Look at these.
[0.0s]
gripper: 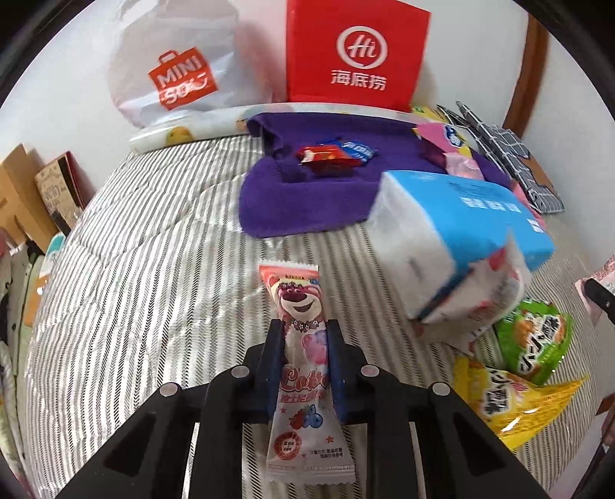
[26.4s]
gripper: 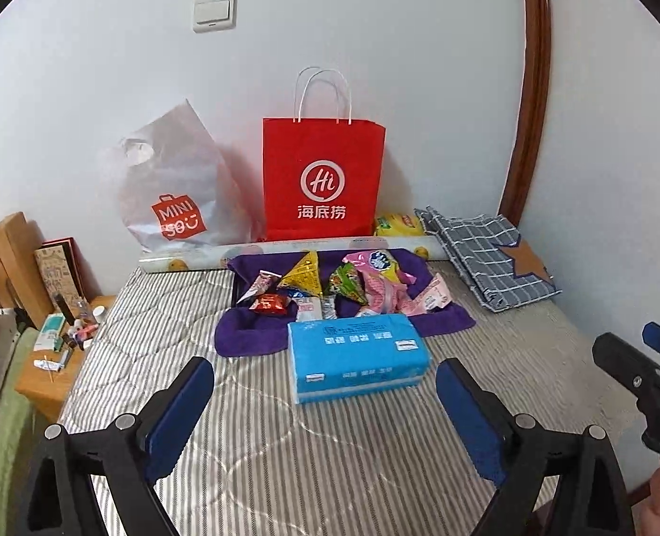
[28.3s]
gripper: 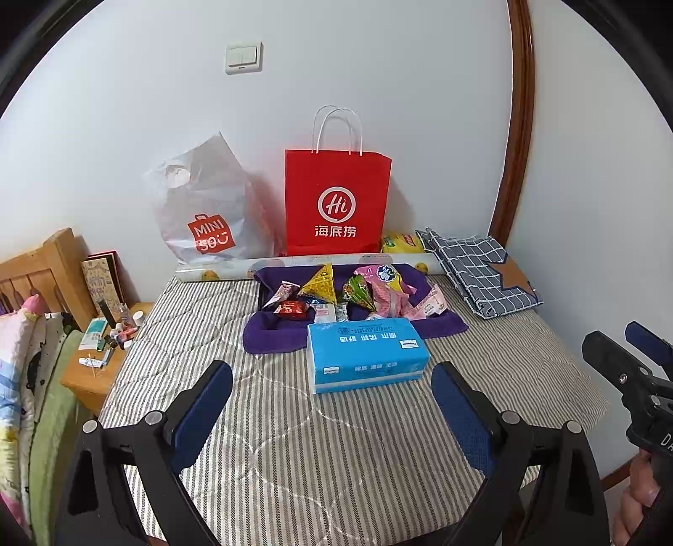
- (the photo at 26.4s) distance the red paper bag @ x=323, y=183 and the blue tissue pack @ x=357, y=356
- 35.8 cm.
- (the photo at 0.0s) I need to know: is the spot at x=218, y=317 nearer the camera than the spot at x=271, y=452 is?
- No.
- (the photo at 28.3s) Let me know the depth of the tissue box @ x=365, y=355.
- 31.3 cm.
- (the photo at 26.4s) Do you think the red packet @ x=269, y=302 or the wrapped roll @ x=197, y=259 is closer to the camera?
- The red packet.
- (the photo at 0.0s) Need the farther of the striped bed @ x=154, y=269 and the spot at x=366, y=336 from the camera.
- The striped bed @ x=154, y=269.
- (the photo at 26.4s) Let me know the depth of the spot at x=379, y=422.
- 28.9 cm.
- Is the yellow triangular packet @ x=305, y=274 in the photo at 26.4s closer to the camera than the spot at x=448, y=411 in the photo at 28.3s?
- No.
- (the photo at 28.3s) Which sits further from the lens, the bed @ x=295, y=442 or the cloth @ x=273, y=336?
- The cloth.
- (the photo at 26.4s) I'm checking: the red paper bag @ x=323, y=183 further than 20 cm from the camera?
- Yes.
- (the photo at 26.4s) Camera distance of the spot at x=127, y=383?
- 29.2 cm.
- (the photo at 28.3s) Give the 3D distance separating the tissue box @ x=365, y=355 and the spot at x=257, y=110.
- 57.6 cm.
